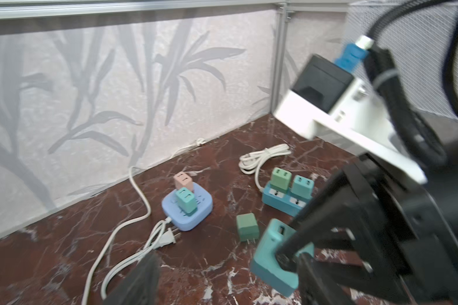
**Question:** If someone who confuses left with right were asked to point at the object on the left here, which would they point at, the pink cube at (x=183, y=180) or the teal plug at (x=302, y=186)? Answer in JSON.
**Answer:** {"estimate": "the teal plug"}

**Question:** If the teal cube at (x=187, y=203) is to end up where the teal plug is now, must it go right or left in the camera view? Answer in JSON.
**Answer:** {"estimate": "right"}

